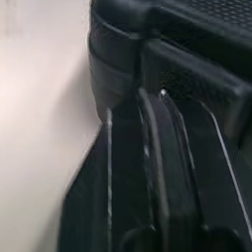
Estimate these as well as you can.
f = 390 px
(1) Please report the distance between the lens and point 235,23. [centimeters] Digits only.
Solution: 8.6
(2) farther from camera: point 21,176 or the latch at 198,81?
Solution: point 21,176
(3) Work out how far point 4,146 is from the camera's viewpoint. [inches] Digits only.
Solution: 6.1
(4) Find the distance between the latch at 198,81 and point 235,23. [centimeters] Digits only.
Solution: 1.6
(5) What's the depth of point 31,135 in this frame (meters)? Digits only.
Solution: 0.157
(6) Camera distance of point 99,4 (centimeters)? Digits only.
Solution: 9.9
